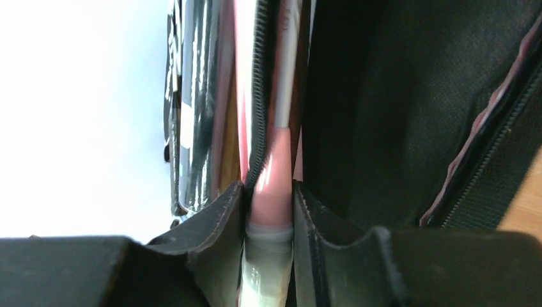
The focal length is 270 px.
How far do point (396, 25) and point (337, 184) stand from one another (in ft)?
0.317

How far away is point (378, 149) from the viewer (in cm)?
15.2

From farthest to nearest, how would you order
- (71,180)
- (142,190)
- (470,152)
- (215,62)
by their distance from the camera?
(142,190) > (71,180) > (215,62) > (470,152)

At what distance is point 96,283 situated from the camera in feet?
0.101

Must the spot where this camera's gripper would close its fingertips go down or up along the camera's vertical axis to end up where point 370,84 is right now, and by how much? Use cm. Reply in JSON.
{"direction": "up", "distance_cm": 5.5}

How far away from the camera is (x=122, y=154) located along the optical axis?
0.577 metres

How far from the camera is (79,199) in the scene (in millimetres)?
558

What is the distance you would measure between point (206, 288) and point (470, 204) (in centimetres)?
11.5

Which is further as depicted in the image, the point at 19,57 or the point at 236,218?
the point at 19,57

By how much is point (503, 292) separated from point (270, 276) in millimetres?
108

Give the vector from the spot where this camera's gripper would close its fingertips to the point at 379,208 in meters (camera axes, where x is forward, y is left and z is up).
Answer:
(0.005, -0.068, -0.014)

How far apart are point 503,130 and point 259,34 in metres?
0.100

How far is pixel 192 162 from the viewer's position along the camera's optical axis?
0.923 ft

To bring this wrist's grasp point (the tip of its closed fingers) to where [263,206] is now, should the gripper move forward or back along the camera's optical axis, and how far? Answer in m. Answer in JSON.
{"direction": "back", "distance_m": 0.030}

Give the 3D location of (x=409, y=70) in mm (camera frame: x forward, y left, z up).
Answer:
(131, -68, 39)

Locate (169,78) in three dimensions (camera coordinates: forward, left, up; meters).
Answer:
(0.522, 0.190, 0.139)

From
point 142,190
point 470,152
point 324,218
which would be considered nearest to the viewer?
point 324,218

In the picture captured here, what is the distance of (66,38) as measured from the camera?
0.477 metres

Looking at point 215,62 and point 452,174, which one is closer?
point 452,174

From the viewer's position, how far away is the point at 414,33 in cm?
12.7

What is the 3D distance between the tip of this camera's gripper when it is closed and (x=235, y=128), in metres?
0.137

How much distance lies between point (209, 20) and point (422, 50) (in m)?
0.171

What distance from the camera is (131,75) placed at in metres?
0.544

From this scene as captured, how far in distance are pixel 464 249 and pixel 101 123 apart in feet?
2.047

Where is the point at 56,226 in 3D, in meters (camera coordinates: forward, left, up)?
(0.548, 0.428, -0.151)

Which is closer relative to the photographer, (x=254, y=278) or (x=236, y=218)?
(x=236, y=218)

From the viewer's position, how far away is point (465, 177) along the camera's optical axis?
11.6 cm
